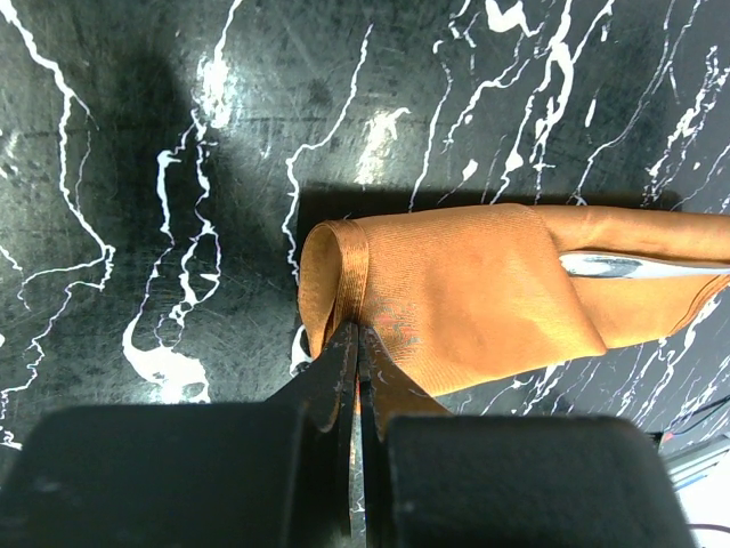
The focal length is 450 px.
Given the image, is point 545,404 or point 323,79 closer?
point 323,79

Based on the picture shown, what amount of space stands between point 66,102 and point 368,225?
79 mm

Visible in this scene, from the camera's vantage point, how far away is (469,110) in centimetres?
14.6

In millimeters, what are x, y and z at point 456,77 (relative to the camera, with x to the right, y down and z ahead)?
(28, -63, 138)

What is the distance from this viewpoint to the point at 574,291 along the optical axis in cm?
18.8

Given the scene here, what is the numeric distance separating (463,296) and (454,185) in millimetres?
40

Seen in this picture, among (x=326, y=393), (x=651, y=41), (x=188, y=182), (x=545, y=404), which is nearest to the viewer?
(x=326, y=393)

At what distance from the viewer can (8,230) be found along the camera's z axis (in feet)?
0.335

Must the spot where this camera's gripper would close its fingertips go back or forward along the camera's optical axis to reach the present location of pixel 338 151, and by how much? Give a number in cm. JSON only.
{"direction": "back", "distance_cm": 1.8}

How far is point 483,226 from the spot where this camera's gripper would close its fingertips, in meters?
0.056

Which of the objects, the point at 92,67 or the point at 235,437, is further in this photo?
the point at 92,67

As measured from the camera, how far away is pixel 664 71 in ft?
0.597

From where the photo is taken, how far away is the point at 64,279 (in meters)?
0.113

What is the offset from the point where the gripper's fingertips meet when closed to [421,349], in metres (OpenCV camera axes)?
(0.021, 0.005, 0.004)

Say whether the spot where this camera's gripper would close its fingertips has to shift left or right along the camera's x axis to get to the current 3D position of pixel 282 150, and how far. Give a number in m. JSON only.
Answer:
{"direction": "left", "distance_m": 0.022}

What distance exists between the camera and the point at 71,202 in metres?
0.105

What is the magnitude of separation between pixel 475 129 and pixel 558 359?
0.109 meters

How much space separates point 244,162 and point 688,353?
40.7cm

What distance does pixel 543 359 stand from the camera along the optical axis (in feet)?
0.627

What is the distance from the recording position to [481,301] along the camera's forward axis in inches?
6.41

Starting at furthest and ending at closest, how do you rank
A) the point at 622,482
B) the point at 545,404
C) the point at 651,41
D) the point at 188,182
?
the point at 545,404
the point at 651,41
the point at 188,182
the point at 622,482

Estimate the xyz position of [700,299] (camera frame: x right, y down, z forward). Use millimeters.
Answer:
(203, 13, 268)

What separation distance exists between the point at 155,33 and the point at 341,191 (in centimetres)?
6.3

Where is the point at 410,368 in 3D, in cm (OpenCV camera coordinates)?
(1.0, 2.1, 10.4)

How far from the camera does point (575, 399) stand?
305 millimetres

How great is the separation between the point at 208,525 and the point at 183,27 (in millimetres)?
102

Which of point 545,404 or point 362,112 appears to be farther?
point 545,404
